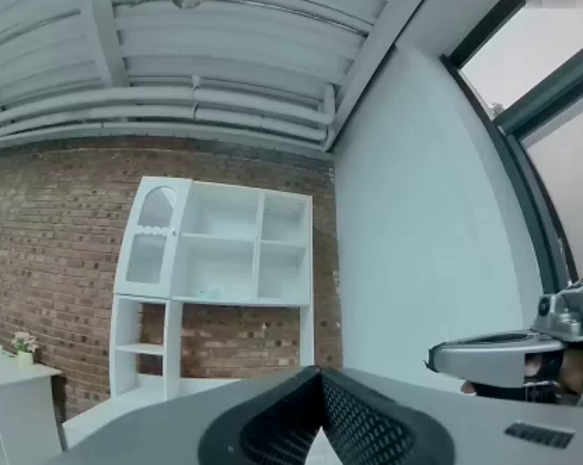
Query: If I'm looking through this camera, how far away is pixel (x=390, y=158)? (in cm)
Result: 106.8 cm
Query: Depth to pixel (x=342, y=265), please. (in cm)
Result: 144.9 cm
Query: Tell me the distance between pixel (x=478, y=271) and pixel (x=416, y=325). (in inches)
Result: 13.8 in
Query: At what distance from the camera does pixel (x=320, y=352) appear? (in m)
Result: 1.241 m
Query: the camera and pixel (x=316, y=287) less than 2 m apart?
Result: yes
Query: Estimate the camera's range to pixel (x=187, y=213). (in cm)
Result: 114.1 cm
